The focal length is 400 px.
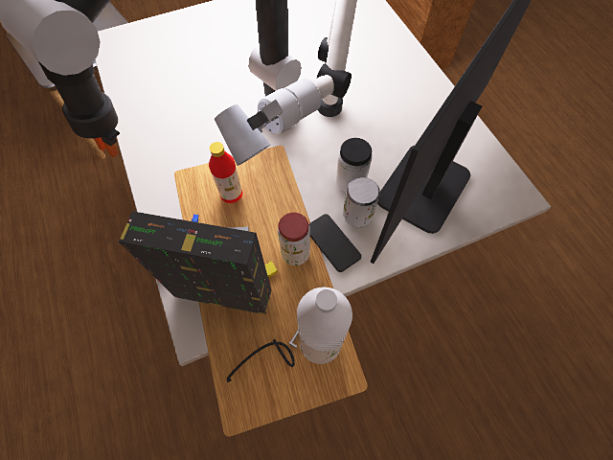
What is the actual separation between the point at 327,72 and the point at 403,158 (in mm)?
336

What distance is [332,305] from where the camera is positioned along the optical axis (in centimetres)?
56.0

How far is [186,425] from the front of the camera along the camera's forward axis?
142.8 cm

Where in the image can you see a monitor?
[449, 191]

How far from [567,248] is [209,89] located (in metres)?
1.587

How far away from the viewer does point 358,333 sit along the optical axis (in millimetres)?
1568

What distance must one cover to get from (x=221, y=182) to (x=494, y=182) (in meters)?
0.678

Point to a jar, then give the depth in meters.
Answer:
(352, 161), 0.892 meters

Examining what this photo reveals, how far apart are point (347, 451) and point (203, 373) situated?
23.09 inches

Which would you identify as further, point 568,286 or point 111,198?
point 111,198

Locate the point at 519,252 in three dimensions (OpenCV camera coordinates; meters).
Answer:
(0.911, 0.096, 1.718)

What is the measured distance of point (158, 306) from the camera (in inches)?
63.79

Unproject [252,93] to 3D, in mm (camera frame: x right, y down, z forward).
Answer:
(-156, -393, 1156)

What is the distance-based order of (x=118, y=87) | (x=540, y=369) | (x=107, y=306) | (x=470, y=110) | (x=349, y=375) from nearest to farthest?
(x=470, y=110) → (x=349, y=375) → (x=118, y=87) → (x=540, y=369) → (x=107, y=306)

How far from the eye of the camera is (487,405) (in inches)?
57.20

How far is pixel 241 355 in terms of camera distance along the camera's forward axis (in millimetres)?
832

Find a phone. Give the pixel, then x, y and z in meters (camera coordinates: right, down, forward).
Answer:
(333, 242), at (0.064, 0.030, 0.935)

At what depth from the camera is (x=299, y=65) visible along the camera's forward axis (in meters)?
0.953

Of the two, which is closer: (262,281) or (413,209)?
(262,281)

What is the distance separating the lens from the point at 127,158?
3.464 ft
